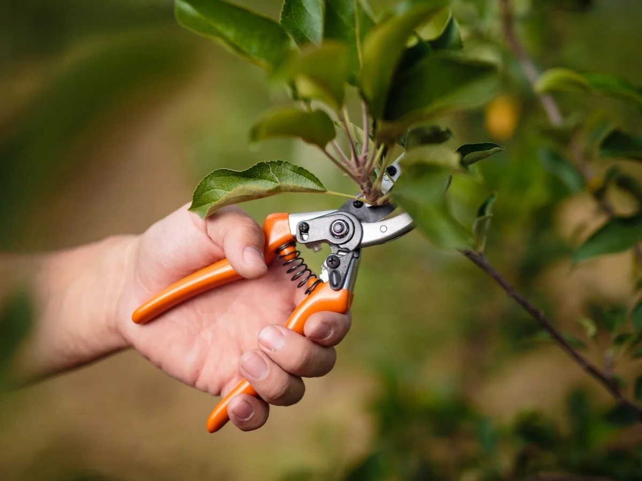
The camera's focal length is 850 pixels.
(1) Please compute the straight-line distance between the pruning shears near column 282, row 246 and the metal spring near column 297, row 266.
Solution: roughly 16 millimetres
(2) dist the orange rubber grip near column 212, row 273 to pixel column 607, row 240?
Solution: roughly 238 millimetres
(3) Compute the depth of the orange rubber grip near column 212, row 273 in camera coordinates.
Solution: roughly 535 millimetres
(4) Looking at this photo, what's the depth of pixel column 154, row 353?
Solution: roughly 598 millimetres
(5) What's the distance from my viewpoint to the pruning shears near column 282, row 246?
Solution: roughly 530 millimetres
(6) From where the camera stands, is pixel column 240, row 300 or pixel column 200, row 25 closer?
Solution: pixel column 200, row 25
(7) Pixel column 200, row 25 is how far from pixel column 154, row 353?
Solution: roughly 268 millimetres
